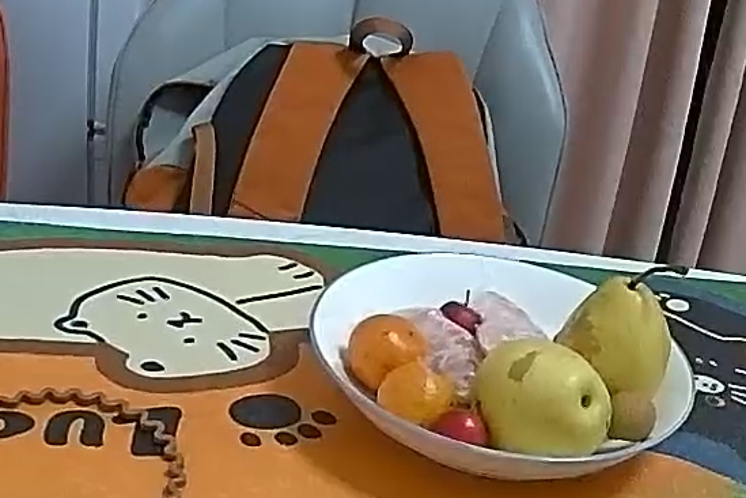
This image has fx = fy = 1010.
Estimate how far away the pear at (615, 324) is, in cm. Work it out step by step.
Actual size ~ 5.5 cm
Opposite edges: (587, 298), (665, 372)
Size in the image = sqrt((665 - 587)**2 + (372 - 298)**2) = 108 px
Distance = focal length * actual size / size in the image = 1010 * 5.5 / 108 = 51.4 cm
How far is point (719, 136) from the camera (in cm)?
179.3
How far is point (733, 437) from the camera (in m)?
0.549
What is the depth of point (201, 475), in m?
0.470
